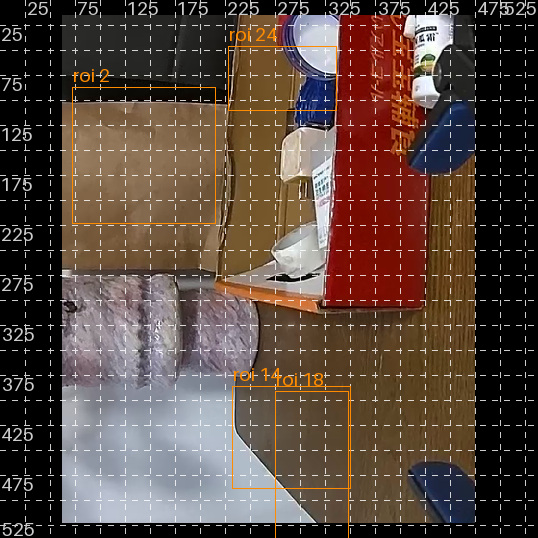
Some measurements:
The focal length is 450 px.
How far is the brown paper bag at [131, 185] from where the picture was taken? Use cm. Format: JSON {"estimate_cm": 50.6}
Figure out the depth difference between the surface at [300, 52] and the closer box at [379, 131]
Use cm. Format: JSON {"estimate_cm": 12.1}
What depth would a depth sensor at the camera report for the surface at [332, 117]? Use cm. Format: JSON {"estimate_cm": 37.7}
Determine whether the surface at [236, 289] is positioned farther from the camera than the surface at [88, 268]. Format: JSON {"estimate": false}
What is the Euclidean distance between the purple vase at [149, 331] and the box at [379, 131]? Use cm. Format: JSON {"estimate_cm": 32.3}
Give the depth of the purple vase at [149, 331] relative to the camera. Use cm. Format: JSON {"estimate_cm": 46.2}
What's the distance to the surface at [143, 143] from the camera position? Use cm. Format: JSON {"estimate_cm": 50.2}
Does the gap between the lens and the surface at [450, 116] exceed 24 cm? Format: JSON {"estimate": false}
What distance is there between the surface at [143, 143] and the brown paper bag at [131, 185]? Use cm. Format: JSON {"estimate_cm": 5.1}
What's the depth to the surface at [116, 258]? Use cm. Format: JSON {"estimate_cm": 52.8}
